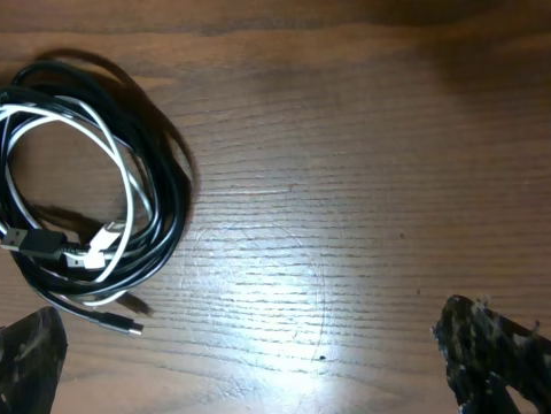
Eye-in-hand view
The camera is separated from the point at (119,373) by 9.5 inches.
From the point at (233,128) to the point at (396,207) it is 3.5 inches.
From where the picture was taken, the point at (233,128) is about 7.2 inches away.
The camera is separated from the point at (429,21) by 6.3 inches.
